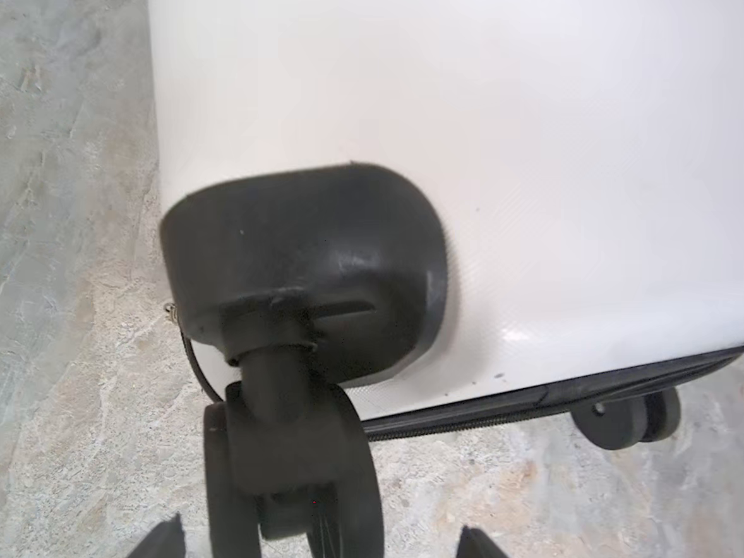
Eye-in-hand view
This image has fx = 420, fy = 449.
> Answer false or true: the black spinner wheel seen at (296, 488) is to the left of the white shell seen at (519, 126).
true
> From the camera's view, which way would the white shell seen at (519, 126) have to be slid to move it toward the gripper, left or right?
left
